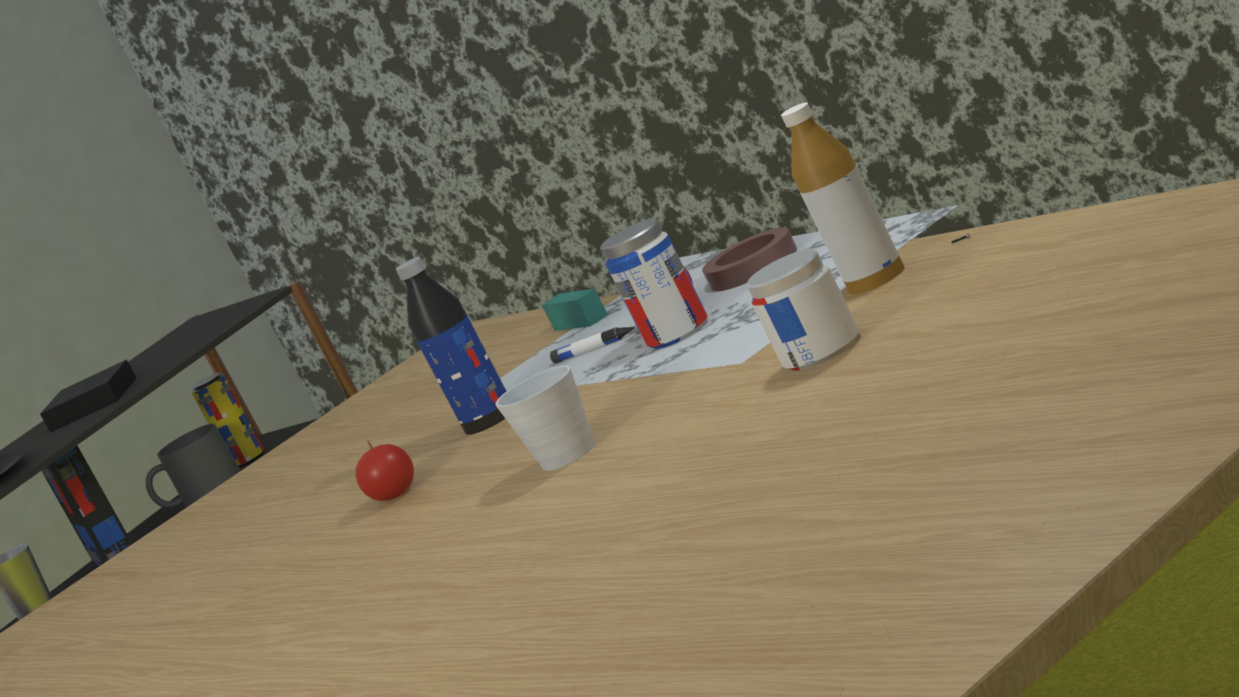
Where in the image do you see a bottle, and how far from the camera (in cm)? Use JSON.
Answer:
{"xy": [840, 204], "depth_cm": 296.0}

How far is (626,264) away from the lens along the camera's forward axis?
313.8 centimetres

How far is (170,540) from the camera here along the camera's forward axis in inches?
135.30

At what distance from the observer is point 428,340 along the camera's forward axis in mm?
3188

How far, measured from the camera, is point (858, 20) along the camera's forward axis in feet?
18.89

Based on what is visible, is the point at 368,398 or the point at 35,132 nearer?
the point at 368,398

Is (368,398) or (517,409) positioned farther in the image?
(368,398)

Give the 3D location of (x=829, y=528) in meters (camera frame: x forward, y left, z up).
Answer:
(2.345, -0.170, -0.146)

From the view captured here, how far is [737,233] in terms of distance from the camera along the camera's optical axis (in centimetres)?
618.2

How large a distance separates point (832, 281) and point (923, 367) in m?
0.21

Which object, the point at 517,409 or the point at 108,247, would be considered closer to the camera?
the point at 517,409

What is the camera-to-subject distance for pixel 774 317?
2805mm

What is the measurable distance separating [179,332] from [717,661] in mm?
2183

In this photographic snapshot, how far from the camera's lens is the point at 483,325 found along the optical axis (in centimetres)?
374.2

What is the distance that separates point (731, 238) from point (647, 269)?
3.07 meters

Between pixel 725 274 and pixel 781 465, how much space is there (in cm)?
73.3

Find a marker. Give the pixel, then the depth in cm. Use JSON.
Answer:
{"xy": [588, 344], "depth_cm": 331.1}

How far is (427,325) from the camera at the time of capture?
3181 millimetres

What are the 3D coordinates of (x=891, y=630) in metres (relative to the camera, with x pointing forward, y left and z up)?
(2.073, -0.195, -0.202)
